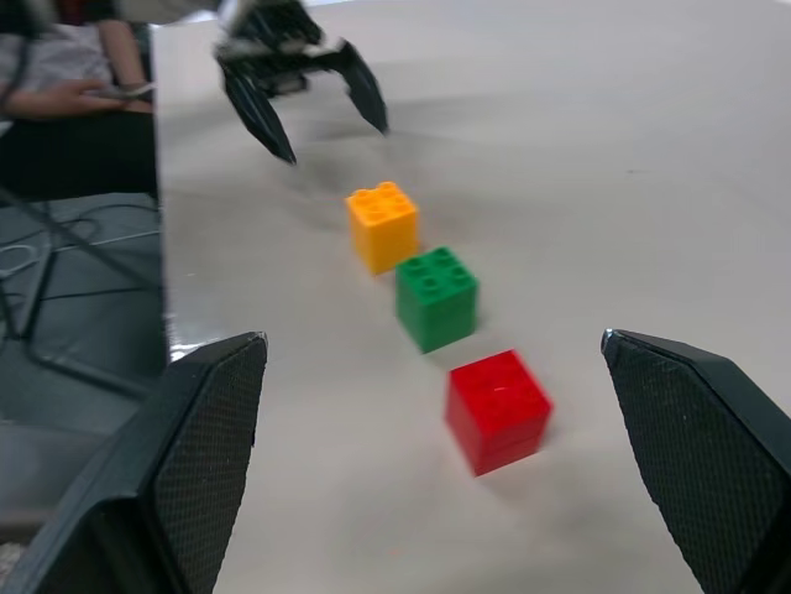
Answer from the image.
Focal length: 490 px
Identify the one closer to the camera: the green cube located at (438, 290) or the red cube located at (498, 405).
The red cube.

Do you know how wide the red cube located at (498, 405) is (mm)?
Approx. 41 millimetres.

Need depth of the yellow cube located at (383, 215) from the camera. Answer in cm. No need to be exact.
Approx. 27 centimetres.

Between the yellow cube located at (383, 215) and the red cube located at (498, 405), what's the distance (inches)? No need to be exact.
Approx. 5 inches.

